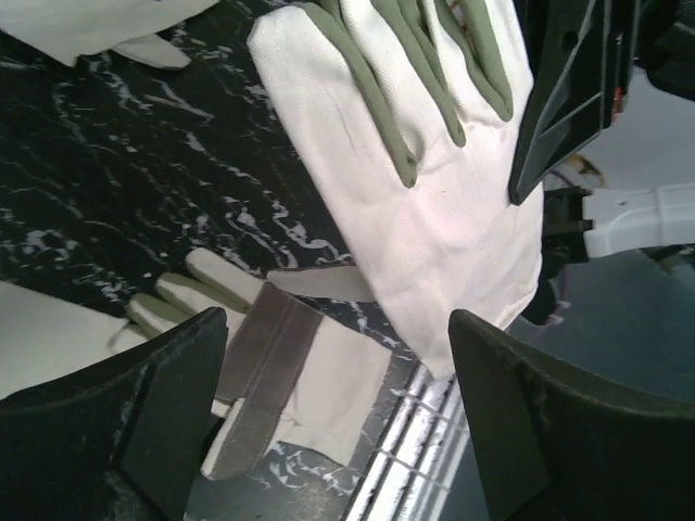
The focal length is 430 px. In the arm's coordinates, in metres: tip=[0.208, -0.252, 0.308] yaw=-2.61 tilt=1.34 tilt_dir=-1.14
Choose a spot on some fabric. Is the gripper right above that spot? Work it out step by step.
Fabric: at (399, 103)
Where the gripper would land: (215, 411)
Offset right in the image ≈ 0.015 m
Offset up in the image ≈ 0.082 m
Image right, in the arm's axes = (cos(yaw), sin(yaw)) = (cos(-2.61), sin(-2.61)) = (-0.862, -0.507)
Image up, in the arm's axes = (-sin(yaw), cos(yaw)) = (0.507, -0.862)
Move = offset right × image right + offset up × image up = 0.015 × (-0.862, -0.507) + 0.082 × (0.507, -0.862) = (0.029, -0.078) m
Target = tip + move = (0.208, -0.252) + (0.029, -0.078) = (0.237, -0.330) m
Length of the move = √(0.029² + (-0.078)²) = 0.083 m
Lined up (within 0.02 m)? 0.083 ≥ 0.02, so no
